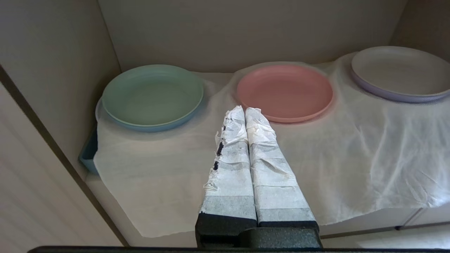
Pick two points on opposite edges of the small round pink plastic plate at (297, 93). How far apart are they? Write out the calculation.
Physical span: about 19.9 cm
Edges: (236, 93), (332, 93)
Span in the image = 332 - 236 = 96 px
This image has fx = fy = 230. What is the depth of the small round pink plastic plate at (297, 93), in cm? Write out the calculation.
Distance = focal length * physical span / span in the image = 230 * 19.9 / 96 = 47.7 cm
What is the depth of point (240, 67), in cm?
67.2
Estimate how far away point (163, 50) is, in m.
0.622
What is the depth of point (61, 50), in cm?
37.0
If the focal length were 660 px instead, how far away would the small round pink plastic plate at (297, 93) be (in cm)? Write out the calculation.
Distance = focal length * physical span / span in the image = 660 * 19.9 / 96 = 136.8 cm
